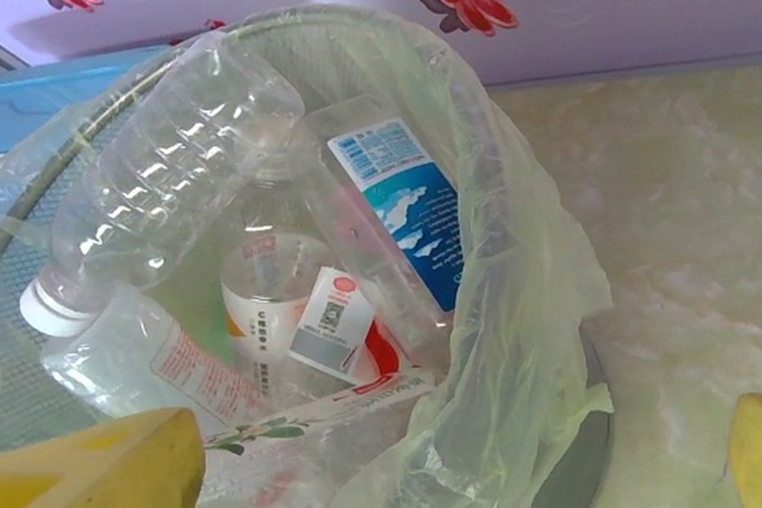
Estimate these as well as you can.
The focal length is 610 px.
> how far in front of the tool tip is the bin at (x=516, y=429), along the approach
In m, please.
0.050 m
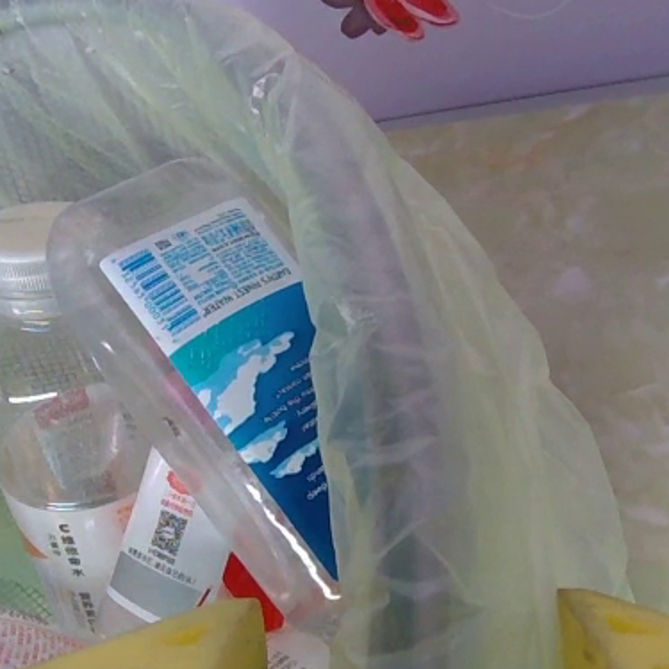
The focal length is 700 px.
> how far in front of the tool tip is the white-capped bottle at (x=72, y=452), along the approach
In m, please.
0.124 m
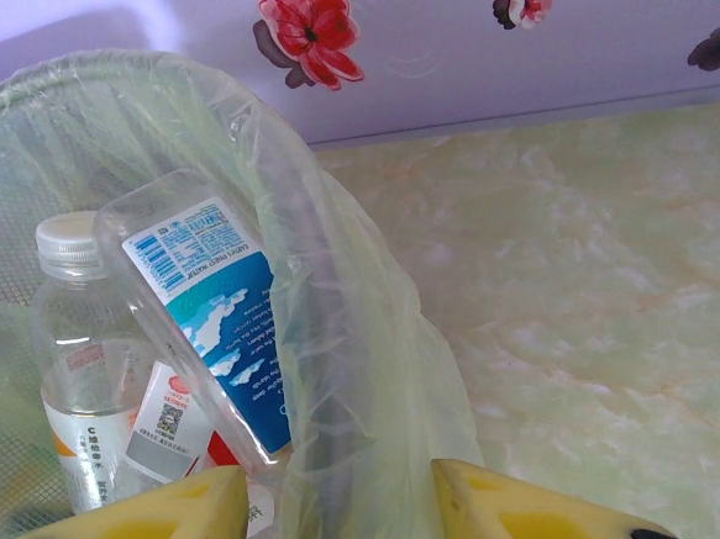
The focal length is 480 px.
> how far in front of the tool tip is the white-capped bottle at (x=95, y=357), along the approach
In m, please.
0.128 m
